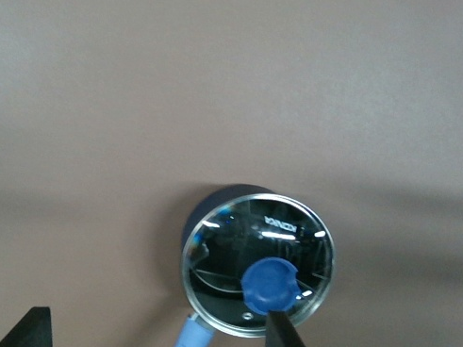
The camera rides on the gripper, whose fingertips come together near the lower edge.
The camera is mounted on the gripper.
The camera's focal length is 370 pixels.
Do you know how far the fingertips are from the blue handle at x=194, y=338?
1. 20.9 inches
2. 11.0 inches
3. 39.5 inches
2. 11.0 inches

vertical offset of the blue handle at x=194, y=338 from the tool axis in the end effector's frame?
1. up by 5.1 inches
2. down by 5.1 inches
2. down by 5.1 inches

